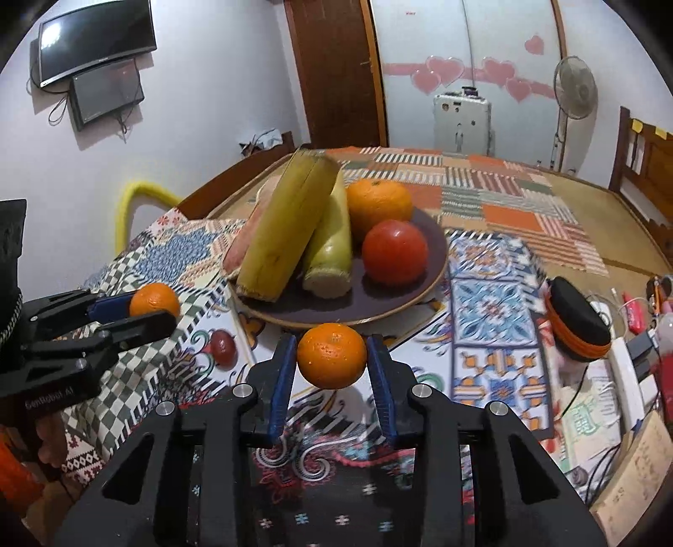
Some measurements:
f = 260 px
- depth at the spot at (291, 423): 5 inches
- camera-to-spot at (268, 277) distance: 7 inches
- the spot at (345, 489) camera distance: 4 inches
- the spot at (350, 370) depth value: 4 inches
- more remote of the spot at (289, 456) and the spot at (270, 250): the spot at (270, 250)
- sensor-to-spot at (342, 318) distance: 6 inches
